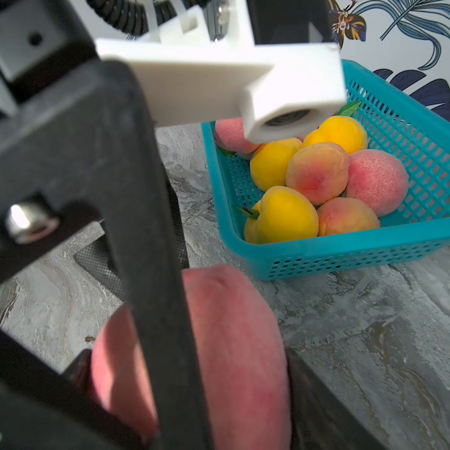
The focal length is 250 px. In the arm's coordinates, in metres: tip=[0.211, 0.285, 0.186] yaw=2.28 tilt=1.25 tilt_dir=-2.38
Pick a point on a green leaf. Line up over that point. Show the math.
Green leaf: pixel (251, 213)
Where the gripper would land: (218, 436)
Gap right in the image ≈ 0.057 m
Gap up in the image ≈ 0.189 m
Image right, in the arm's axes = (cos(yaw), sin(yaw)) = (cos(2.28), sin(2.28)) = (-0.651, 0.759)
Image up, in the arm's axes = (-sin(yaw), cos(yaw)) = (-0.759, -0.651)
Move = gap right × image right + gap up × image up = 0.057 × (-0.651, 0.759) + 0.189 × (-0.759, -0.651) = (-0.181, -0.080) m
New position = tip + move = (0.211, 0.285) + (-0.181, -0.080) = (0.030, 0.205) m
Length of the move = √((-0.181)² + (-0.080)²) = 0.198 m
Lined up to begin with (within 0.02 m)? 0.198 ≥ 0.02, so no
